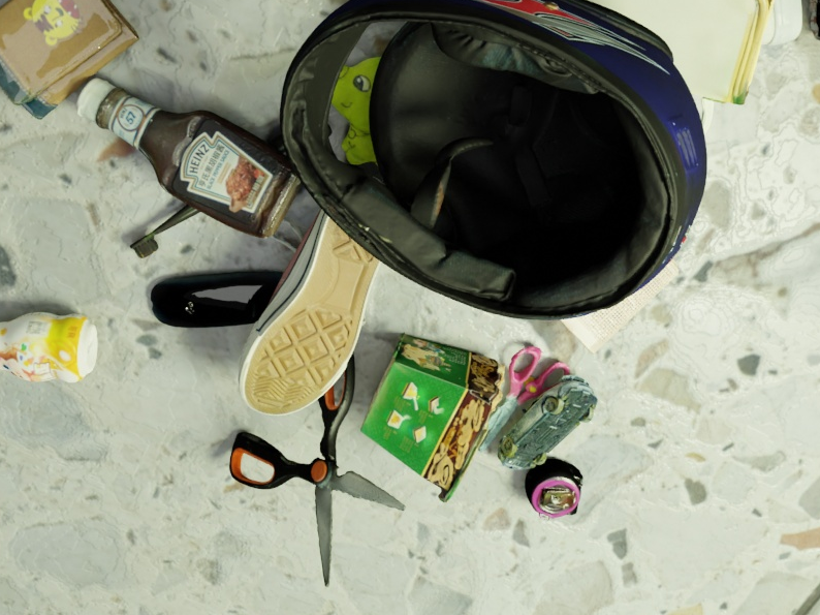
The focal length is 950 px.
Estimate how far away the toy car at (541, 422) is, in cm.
94.3
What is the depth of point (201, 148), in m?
0.787
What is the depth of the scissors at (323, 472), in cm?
87.6
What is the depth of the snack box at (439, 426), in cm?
89.8
